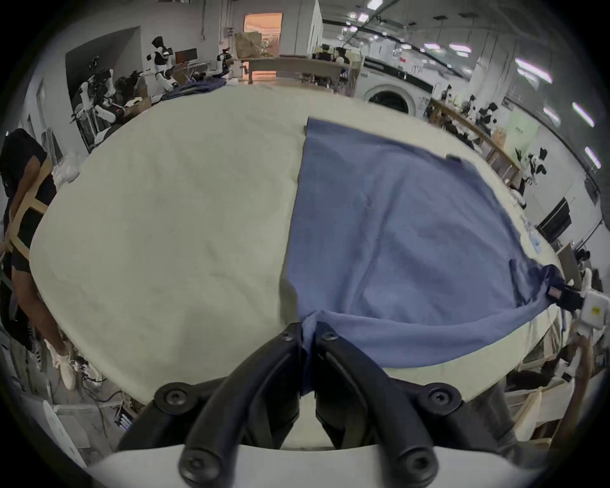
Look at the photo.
Query: Between the spot at <306, 155> and the spot at <403, 269>, which is at greater depth?
Result: The spot at <306, 155>
Query: Which is the closer of the two, the spot at <180, 106> or the spot at <211, 257>?
Result: The spot at <211, 257>
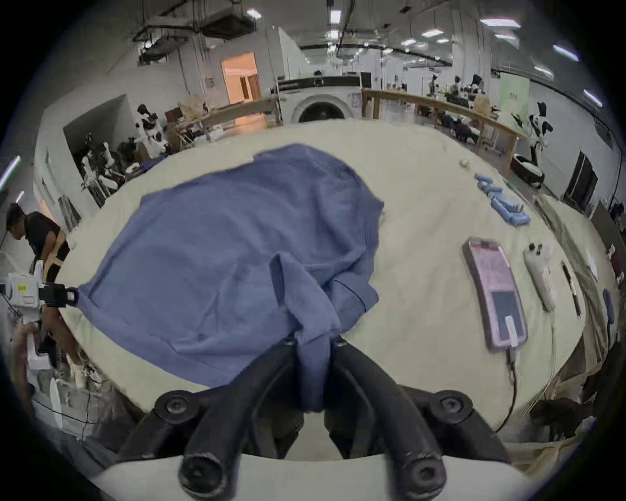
Query: Between the spot at <236, 95> and the spot at <358, 291>, which is at greater depth?
Result: The spot at <236, 95>
Query: Which is the closer of the two, the spot at <461, 180> or the spot at <422, 246>?
Result: The spot at <422, 246>
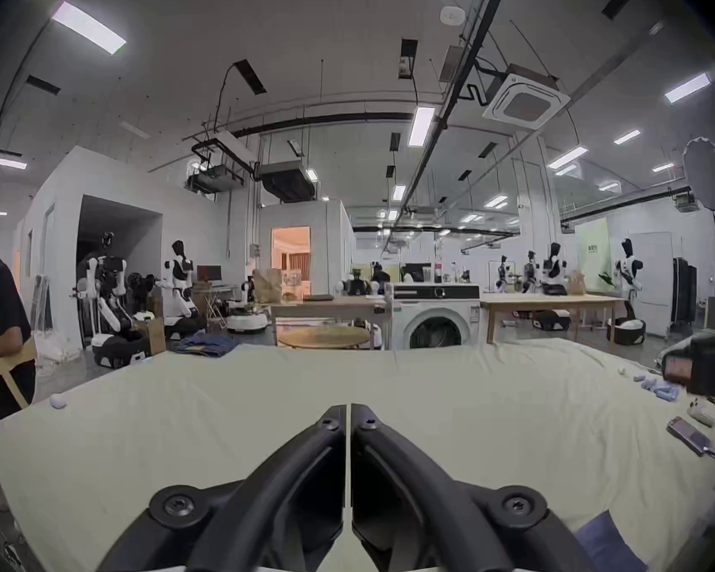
Query: Between the spot at <524, 212> and the spot at <337, 101>, which is at greater depth?
Result: The spot at <524, 212>
Query: Which is the closer of the two, the spot at <181, 209> or the spot at <145, 187>?
Result: The spot at <145, 187>
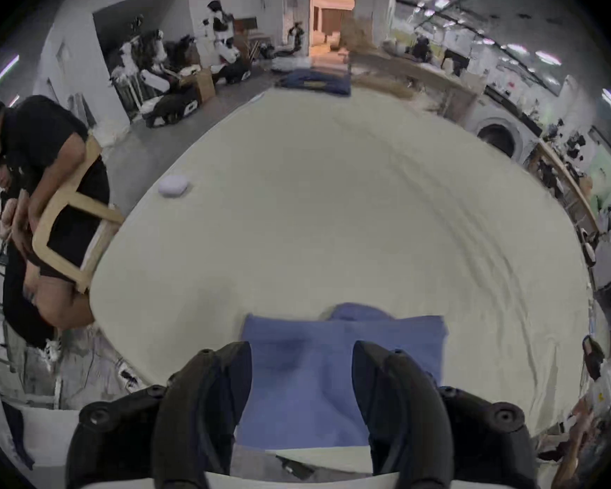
Query: Between the spot at <251, 276> and the spot at <339, 135>, which is at greater depth?
Result: The spot at <339, 135>
Query: Which is the closer of the two, the spot at <287, 106> or the spot at <330, 306>?
Result: The spot at <330, 306>
